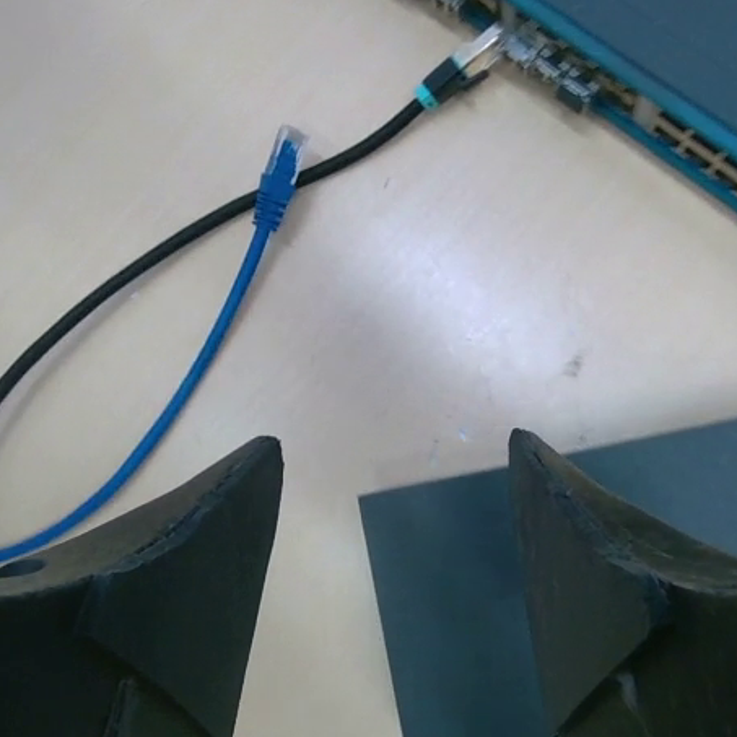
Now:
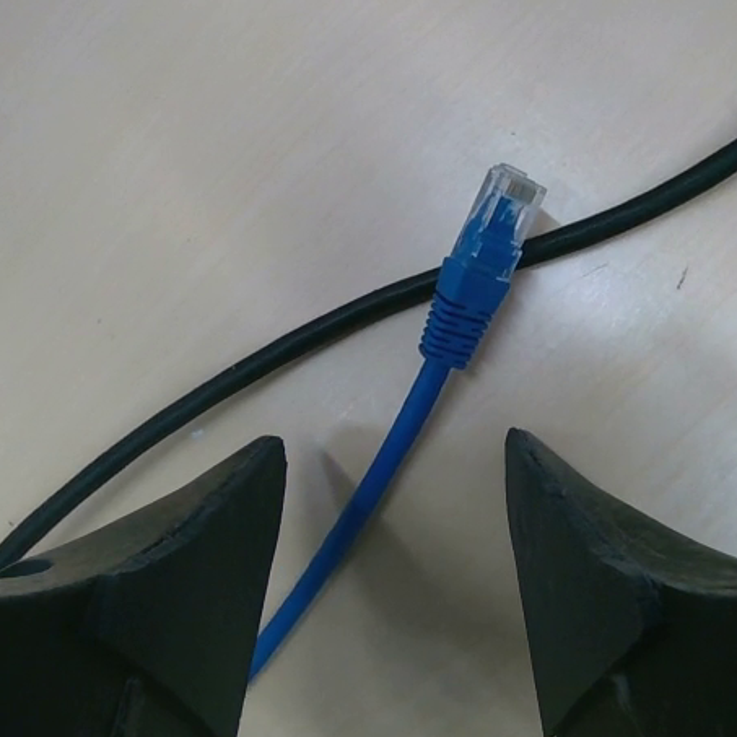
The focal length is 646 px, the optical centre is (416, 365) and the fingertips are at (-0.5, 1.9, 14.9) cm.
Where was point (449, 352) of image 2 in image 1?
[266, 221]
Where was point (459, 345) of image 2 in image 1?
[271, 217]
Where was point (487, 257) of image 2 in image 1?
[282, 170]
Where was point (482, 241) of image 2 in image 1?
[278, 161]
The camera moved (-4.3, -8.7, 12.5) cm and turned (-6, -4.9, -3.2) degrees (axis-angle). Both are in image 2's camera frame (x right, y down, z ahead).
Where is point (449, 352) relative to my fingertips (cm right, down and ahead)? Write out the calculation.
In image 1: (266, 221)
Lens distortion: small
Without the rotation = (266, 221) rotated by (6, 4.9, 3.2) degrees = (330, 144)
Disparity in y = 144 − 352 = -208 px
Pixels from centre = 144 − 365 = -221 px
Depth = (focal length × move down − pixels from centre × move ahead) / disparity = (646 × (-8.7) − (-221) × 12.5) / (-208) = (-5620.2 − (-2762.5)) / (-208) = -2857.7 / (-208) = 13.7 cm
Right of the camera = (x − centre x) × depth / focal length = (449 − 416) × 13.7 / 646 = 0.7 cm
Down from the camera = (y − centre y) × depth / focal length = (352 − 365) × 13.7 / 646 = -0.3 cm
Offset = (right, down, depth) − fingertips = (0.7, -0.3, 13.7) − (-0.5, 1.9, 14.9) = (1.2, -2.2, -1.2) cm
Would the fingertips close on that exact spot? no
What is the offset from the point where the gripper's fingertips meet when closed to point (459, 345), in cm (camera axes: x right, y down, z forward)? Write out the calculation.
In image 1: (271, 217)
Lens distortion: small
Without the rotation = (271, 217) rotated by (6, 4.9, 3.2) degrees = (335, 140)
Disparity in y = 140 − 345 = -205 px
Pixels from centre = 140 − 365 = -225 px
Depth = (focal length × move down − pixels from centre × move ahead) / disparity = (646 × (-8.7) − (-225) × 12.5) / (-205) = (-5620.2 − (-2812.5)) / (-205) = -2807.7 / (-205) = 13.7 cm
Right of the camera = (x − centre x) × depth / focal length = (459 − 416) × 13.7 / 646 = 0.9 cm
Down from the camera = (y − centre y) × depth / focal length = (345 − 365) × 13.7 / 646 = -0.4 cm
Offset = (right, down, depth) − fingertips = (0.9, -0.4, 13.7) − (-0.5, 1.9, 14.9) = (1.4, -2.3, -1.2) cm
Would the fingertips close on that exact spot? no
